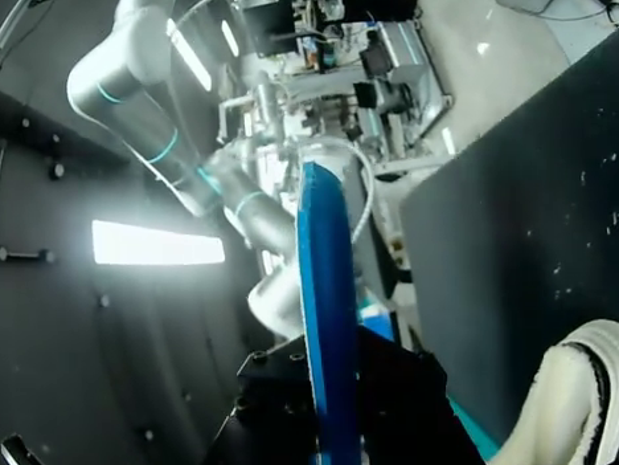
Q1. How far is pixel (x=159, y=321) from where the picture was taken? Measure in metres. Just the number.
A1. 2.95

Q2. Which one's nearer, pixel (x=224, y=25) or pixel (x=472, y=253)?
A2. pixel (x=472, y=253)

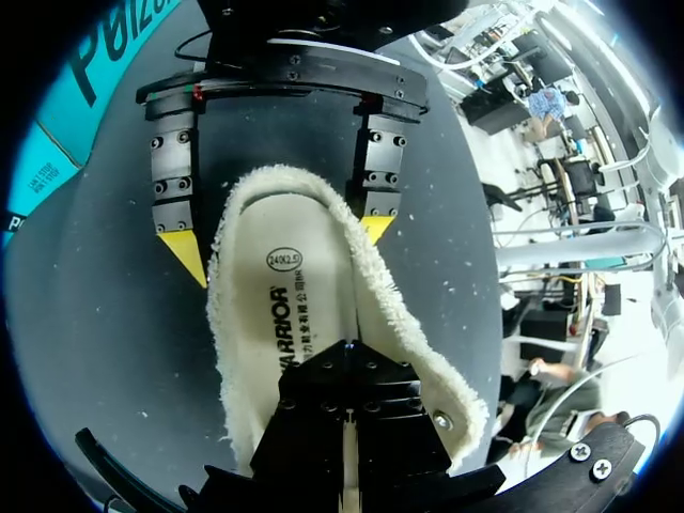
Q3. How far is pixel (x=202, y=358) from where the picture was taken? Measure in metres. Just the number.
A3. 0.11

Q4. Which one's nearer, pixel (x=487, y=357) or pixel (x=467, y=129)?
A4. pixel (x=487, y=357)

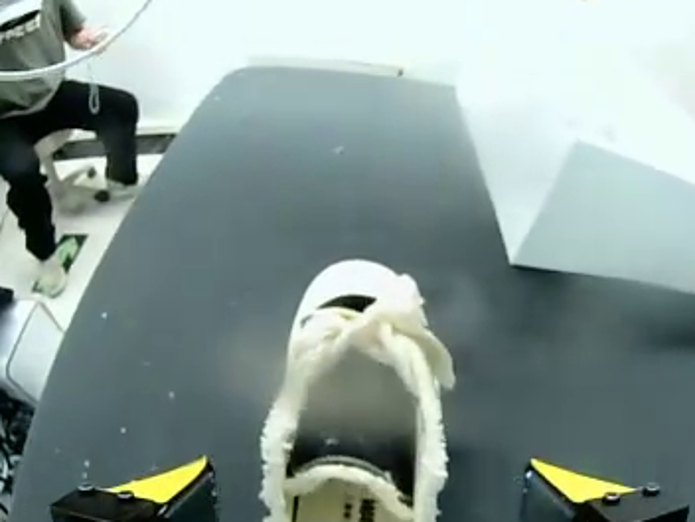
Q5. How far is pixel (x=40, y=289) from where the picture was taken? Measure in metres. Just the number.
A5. 1.19

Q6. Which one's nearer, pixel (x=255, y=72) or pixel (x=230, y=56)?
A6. pixel (x=255, y=72)

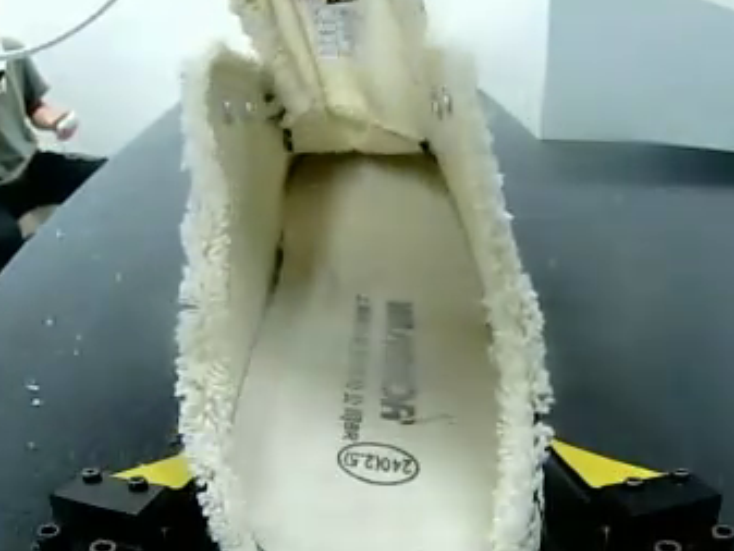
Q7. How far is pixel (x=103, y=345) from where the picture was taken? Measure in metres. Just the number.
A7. 0.17

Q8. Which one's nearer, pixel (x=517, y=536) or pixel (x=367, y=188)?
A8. pixel (x=517, y=536)

